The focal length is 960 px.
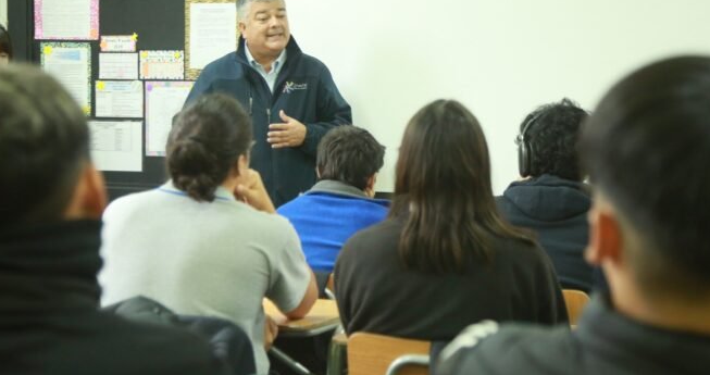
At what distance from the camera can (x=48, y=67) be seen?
5.45 m

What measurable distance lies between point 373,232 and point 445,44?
2.59 metres

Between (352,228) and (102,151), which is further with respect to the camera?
(102,151)

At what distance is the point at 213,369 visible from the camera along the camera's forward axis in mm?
1231

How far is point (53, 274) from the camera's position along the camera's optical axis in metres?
1.12

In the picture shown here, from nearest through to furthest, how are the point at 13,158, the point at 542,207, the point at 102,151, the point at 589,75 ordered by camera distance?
1. the point at 13,158
2. the point at 542,207
3. the point at 589,75
4. the point at 102,151

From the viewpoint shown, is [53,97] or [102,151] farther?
[102,151]

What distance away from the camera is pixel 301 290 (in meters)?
2.50

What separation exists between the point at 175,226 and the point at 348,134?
1358mm

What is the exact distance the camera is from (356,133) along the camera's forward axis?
142 inches

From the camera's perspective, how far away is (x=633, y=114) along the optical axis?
35.9 inches

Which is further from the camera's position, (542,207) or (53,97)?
(542,207)

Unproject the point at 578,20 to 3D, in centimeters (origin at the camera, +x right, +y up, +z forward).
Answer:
(107, 80, 458)

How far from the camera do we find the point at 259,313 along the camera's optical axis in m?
2.49

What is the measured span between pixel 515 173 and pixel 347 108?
0.90 m

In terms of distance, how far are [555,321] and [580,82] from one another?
98.8 inches

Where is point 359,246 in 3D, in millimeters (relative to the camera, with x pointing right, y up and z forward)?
(11, -145, 2352)

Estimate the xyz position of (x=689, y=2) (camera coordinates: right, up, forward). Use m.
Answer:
(1.55, 0.86, 4.43)

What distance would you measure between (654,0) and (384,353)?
294cm

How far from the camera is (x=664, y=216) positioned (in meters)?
0.91

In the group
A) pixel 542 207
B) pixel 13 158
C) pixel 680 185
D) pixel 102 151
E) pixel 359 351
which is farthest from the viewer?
pixel 102 151

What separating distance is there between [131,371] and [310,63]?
3.74 meters

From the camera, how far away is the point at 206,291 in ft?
7.59
